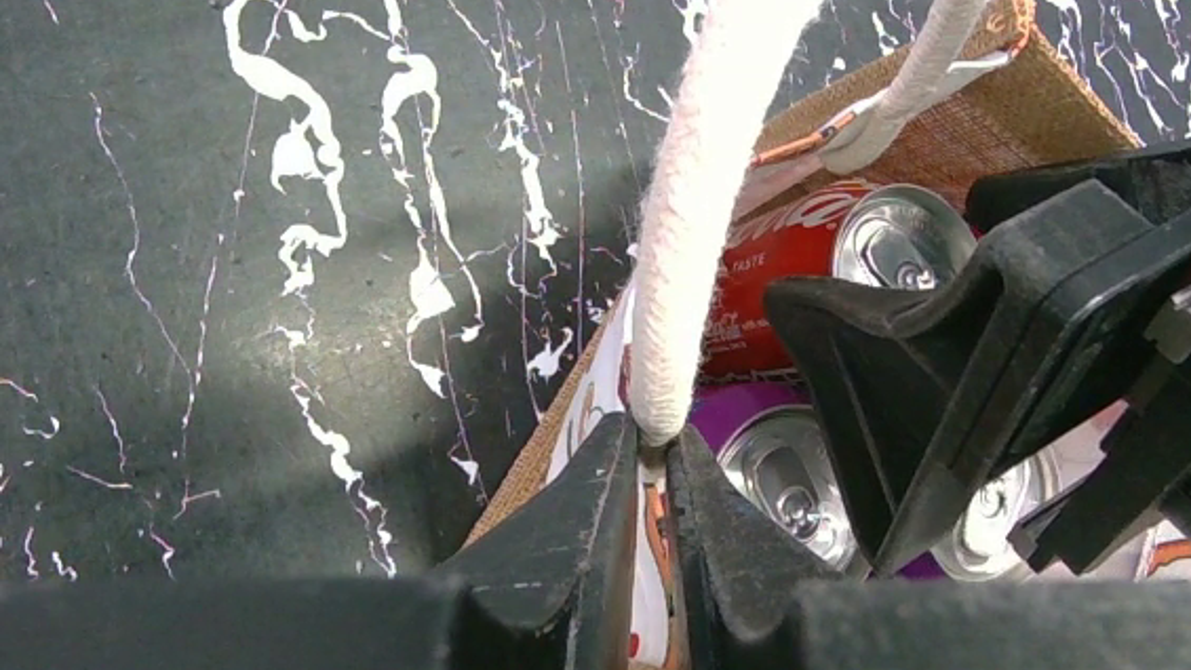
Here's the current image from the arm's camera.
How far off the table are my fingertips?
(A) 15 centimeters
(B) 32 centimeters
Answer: (A) 15 centimeters
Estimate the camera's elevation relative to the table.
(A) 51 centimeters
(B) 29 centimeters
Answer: (B) 29 centimeters
